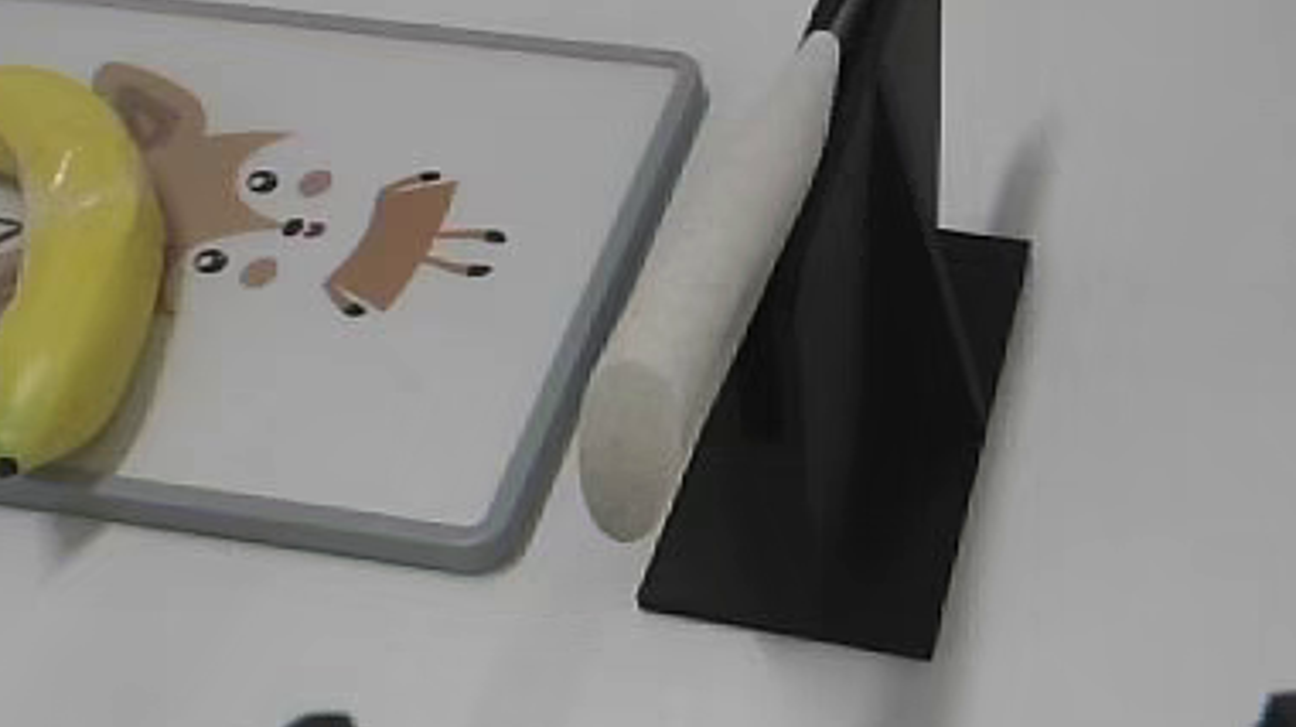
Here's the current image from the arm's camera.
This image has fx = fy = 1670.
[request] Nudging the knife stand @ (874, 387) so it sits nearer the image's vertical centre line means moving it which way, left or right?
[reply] Left
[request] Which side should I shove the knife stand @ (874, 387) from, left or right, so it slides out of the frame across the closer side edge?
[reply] Left
